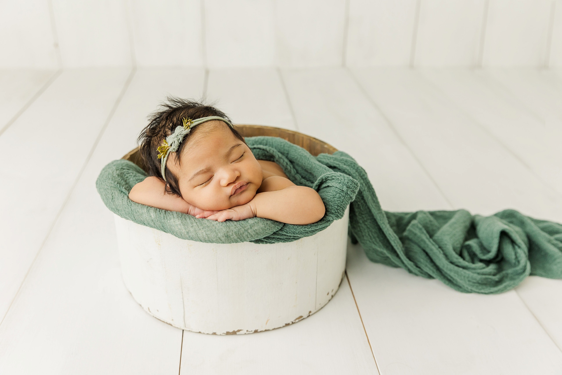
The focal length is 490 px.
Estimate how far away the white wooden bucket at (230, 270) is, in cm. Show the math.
Opposite edges: (121, 273), (345, 267)
Real size ~ 37.8 cm
Size in the image = sqrt((345 - 121)**2 + (273 - 267)**2) = 224 px
Depth = focal length * real size / size in the image = 490 * 37.8 / 224 = 82.7 cm
